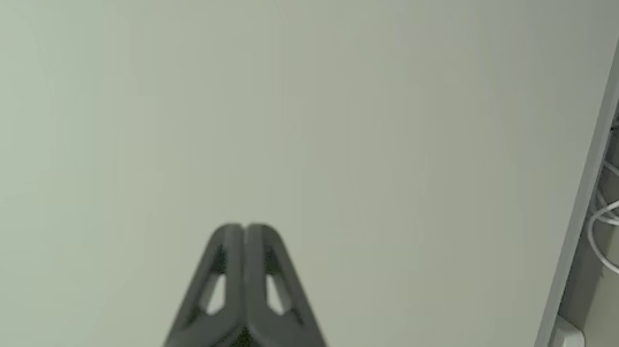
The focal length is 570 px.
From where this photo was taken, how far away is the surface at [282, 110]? Depth: 73.5 cm.
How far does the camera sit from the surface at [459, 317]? Close to 88.0 cm.
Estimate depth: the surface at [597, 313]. About 88.4 cm from the camera.
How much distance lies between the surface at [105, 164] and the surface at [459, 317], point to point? It's about 57.6 cm.
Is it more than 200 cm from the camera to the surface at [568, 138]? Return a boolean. False
